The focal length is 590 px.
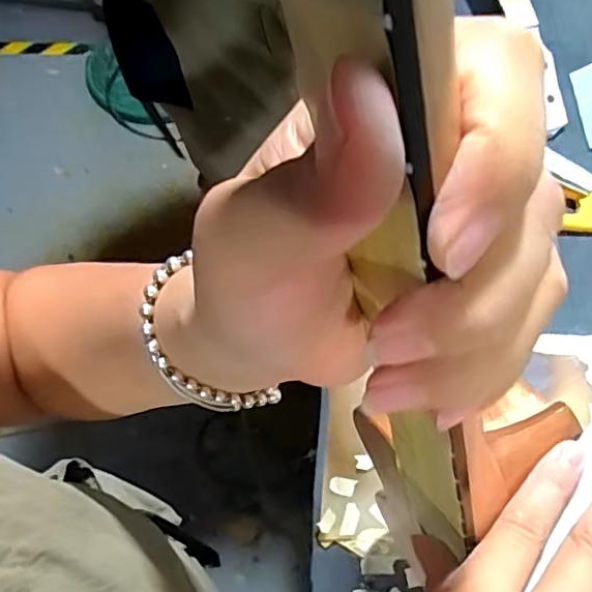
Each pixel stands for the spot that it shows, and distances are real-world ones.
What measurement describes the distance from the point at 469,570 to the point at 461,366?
10.4 centimetres

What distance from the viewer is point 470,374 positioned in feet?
0.383

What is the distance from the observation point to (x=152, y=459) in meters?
1.250

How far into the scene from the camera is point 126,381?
24.2cm

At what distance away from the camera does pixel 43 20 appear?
2.133 metres

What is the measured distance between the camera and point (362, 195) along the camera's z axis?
0.086m

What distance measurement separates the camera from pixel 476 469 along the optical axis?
0.642ft

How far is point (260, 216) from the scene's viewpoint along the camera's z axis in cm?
10.7

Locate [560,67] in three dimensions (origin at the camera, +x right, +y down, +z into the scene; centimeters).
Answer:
(33.0, -27.6, 74.1)

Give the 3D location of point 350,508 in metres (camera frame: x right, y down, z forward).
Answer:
(0.050, 0.193, 0.504)

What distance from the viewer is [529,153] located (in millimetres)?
95

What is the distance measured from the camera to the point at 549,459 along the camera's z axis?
0.694 ft

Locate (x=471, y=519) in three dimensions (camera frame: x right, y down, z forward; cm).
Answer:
(6.2, 7.9, 19.4)

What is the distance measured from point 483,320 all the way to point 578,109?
704 mm
